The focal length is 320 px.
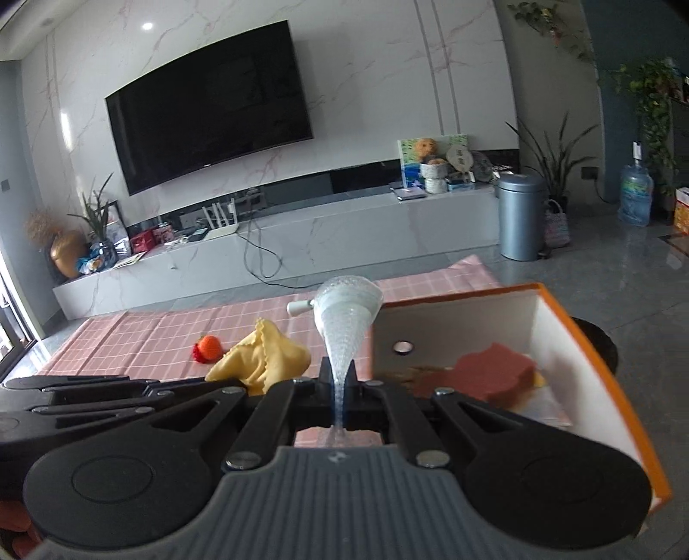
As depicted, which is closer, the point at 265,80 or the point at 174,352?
the point at 174,352

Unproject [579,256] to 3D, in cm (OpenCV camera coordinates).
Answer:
(125.6, -18.2, 133.9)

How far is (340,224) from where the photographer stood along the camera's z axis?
1584 mm

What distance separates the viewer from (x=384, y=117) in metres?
1.548

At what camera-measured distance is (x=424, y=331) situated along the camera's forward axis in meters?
0.378

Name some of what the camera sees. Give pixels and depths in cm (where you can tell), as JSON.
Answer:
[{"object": "wall-mounted black television", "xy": [211, 125], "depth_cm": 147.8}, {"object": "open orange box", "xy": [603, 366], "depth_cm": 20.6}, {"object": "clear bubbled plastic pouch", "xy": [345, 319]}, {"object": "red sponge", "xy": [495, 373], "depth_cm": 26.5}, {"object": "long grey marble console", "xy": [302, 241], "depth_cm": 163.7}, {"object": "pink checked cloth", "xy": [142, 340], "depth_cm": 62.8}]

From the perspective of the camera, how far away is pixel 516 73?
1358 mm

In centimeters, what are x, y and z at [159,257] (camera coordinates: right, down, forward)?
(-105.4, -19.5, 168.9)

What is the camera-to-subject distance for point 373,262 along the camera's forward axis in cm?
168.0

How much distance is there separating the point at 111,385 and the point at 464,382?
0.898ft

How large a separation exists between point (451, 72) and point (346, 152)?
0.767 m

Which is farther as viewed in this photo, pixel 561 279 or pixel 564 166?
pixel 564 166

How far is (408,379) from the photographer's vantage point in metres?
0.319

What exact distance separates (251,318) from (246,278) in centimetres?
117.0

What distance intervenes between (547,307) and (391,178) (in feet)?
5.057

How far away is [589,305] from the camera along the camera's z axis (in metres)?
1.031

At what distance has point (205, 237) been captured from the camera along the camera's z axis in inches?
66.60

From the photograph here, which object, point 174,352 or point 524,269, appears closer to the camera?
point 174,352
